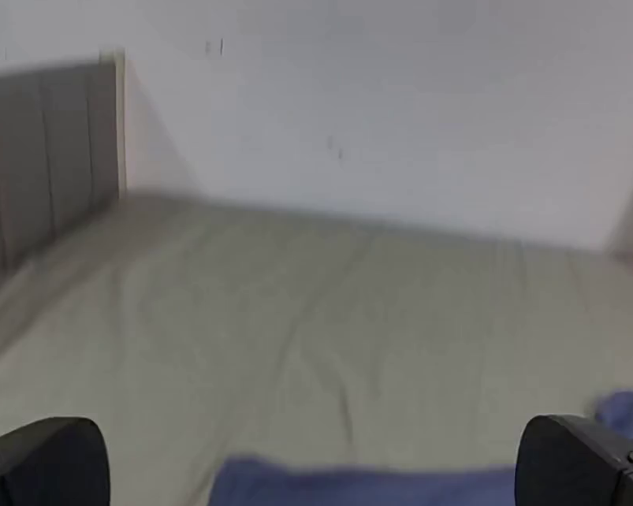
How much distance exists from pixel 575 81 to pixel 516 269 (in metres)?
0.503

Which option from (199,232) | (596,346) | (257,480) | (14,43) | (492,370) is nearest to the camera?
(257,480)

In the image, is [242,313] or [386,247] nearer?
[242,313]

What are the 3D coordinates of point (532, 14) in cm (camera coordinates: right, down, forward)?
(52.8, -56.6, 89.6)

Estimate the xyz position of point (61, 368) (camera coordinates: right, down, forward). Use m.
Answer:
(-0.342, 0.162, 0.532)

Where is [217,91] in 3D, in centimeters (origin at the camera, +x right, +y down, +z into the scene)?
(-25.4, -41.4, 107.9)

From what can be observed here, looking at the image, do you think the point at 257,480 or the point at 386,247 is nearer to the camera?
the point at 257,480

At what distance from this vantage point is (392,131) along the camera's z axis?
3.508 feet

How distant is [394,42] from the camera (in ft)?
3.205

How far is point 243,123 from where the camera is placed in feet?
3.631

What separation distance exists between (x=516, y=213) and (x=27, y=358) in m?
1.128

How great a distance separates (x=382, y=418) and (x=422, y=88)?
793mm

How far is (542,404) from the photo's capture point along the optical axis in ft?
1.836

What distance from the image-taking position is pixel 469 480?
1.459 feet

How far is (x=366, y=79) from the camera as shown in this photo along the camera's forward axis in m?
1.024

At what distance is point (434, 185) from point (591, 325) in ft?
1.742

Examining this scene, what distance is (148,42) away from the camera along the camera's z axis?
1.041 metres

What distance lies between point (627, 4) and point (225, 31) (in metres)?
1.048

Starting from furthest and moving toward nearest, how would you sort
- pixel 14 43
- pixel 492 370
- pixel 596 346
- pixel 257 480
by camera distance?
pixel 14 43 → pixel 596 346 → pixel 492 370 → pixel 257 480

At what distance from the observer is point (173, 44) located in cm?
103.8

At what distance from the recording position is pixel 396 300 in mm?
791

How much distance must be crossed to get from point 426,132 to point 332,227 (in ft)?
1.093

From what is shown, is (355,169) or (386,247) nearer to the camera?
(386,247)
